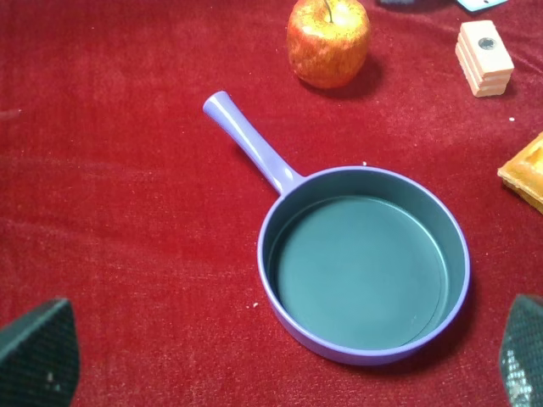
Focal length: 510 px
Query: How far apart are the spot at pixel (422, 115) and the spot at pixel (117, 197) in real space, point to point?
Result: Looks like 0.276 meters.
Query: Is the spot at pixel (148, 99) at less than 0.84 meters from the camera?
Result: Yes
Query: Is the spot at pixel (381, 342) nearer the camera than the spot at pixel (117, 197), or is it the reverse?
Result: The spot at pixel (381, 342) is closer.
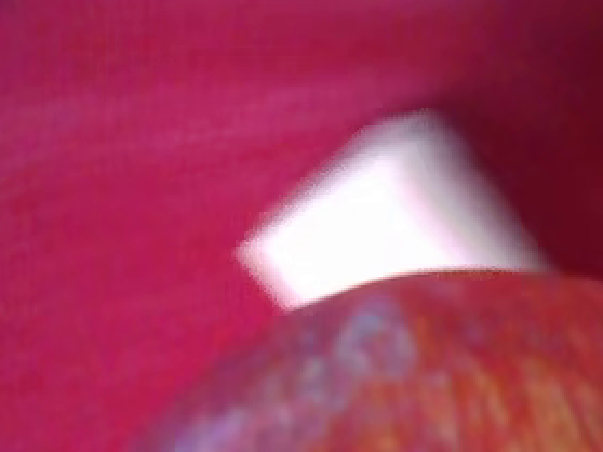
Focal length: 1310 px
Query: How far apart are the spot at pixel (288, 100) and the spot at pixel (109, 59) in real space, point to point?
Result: Looks like 0.031 meters.
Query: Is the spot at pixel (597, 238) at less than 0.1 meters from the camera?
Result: No
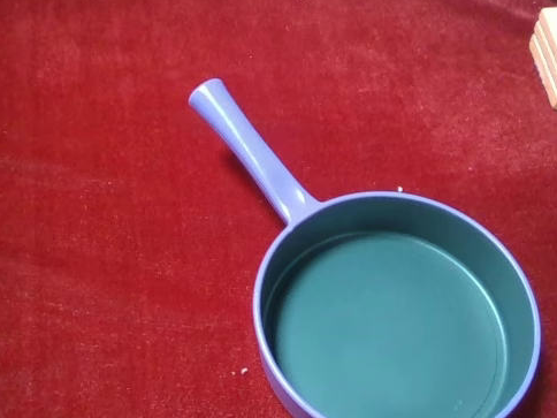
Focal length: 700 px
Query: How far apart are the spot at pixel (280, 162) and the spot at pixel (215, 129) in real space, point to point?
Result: Looks like 0.043 meters.
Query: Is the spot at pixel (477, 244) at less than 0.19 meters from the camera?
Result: No
